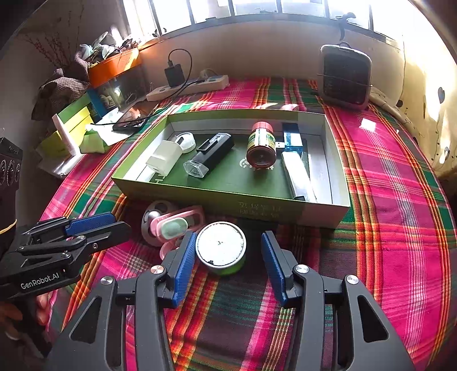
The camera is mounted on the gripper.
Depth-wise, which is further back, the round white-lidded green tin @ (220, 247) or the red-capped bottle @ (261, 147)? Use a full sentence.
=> Between the round white-lidded green tin @ (220, 247) and the red-capped bottle @ (261, 147), the more distant from the lens is the red-capped bottle.
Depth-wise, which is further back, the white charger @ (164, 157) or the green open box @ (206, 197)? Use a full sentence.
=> Between the white charger @ (164, 157) and the green open box @ (206, 197), the more distant from the lens is the white charger.
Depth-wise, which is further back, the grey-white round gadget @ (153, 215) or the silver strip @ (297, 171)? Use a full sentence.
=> Between the grey-white round gadget @ (153, 215) and the silver strip @ (297, 171), the more distant from the lens is the silver strip.
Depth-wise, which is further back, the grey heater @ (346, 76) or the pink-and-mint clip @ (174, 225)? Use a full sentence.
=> Between the grey heater @ (346, 76) and the pink-and-mint clip @ (174, 225), the more distant from the lens is the grey heater.
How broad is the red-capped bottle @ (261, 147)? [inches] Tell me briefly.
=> The true width of the red-capped bottle @ (261, 147) is 1.2 inches.
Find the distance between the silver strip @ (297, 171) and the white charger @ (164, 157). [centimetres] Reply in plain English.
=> Straight-line distance, the silver strip @ (297, 171) to the white charger @ (164, 157): 15.2 centimetres.
